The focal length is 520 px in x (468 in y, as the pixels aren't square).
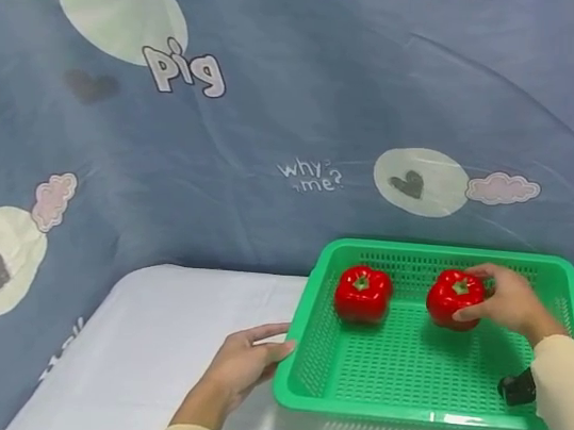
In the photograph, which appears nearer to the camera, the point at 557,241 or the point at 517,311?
the point at 517,311

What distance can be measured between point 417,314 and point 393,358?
0.264 feet

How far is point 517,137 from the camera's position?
1.799 feet

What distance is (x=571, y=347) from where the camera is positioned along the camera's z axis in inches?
16.69

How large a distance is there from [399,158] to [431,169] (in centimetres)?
4.4

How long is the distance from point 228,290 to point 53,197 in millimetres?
261

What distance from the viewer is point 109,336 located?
0.795 metres

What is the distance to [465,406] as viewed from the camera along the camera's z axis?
0.608m

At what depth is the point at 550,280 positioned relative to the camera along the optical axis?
2.039 ft

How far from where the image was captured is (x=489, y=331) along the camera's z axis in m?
0.673

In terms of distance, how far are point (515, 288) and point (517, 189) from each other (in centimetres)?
14.8

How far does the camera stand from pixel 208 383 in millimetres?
522

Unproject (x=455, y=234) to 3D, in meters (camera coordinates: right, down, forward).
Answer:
(0.231, 0.032, 0.691)

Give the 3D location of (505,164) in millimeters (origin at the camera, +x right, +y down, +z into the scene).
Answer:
(257, -67, 576)

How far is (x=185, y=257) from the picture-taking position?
0.909 m

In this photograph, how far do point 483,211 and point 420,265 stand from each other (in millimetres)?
122

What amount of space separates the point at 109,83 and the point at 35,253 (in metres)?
0.235

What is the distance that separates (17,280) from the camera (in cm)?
68.9

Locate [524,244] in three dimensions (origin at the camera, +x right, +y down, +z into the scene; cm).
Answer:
(32.2, 4.8, 66.0)
